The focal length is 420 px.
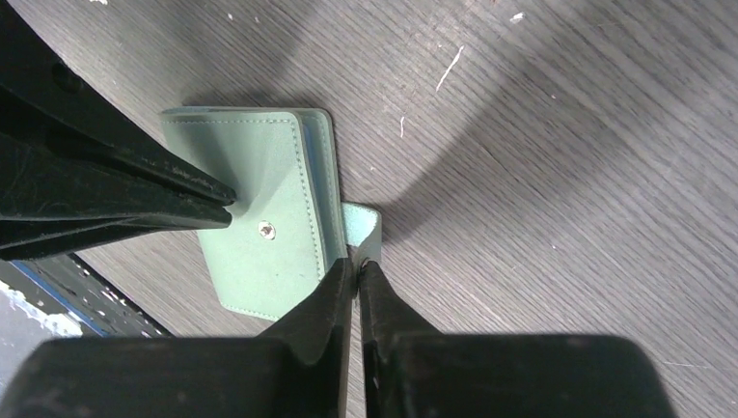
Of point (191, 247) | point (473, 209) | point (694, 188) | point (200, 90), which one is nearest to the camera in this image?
point (694, 188)

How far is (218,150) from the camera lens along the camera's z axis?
16.9 cm

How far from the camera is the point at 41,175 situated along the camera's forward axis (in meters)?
0.102

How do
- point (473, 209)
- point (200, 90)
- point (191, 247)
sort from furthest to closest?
point (191, 247) → point (200, 90) → point (473, 209)

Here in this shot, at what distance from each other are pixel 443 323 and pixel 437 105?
0.336ft

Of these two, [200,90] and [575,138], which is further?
[200,90]

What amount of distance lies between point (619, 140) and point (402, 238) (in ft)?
0.285

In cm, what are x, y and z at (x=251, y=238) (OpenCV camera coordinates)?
(-5.3, 1.3, 18.7)

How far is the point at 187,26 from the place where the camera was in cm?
16.6

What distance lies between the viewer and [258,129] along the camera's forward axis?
158 millimetres

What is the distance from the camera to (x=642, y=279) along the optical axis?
0.487 ft

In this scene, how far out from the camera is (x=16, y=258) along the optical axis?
0.469 ft

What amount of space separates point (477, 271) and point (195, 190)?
4.59 inches

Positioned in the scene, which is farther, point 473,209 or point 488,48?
point 473,209

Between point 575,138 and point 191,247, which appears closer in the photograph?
point 575,138

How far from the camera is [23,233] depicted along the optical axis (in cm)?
13.0

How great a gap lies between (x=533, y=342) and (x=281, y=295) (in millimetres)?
174

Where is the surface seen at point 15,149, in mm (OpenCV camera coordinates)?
(-82, -14, 95)

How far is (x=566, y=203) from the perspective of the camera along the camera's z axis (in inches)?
5.72

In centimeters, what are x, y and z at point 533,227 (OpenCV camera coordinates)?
(6.1, 0.7, 15.4)

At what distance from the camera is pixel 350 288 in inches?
4.68

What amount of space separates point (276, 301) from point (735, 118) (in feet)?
0.595
